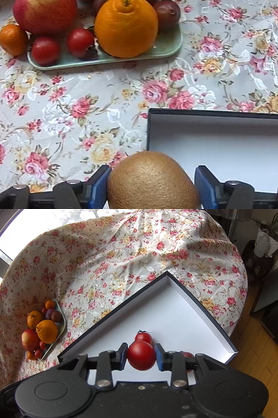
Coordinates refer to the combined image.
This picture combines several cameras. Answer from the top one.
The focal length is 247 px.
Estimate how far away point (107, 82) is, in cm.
27.0
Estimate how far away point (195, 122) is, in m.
0.244
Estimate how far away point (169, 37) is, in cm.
29.1
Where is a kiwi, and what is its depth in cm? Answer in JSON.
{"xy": [153, 195], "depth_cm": 11.1}
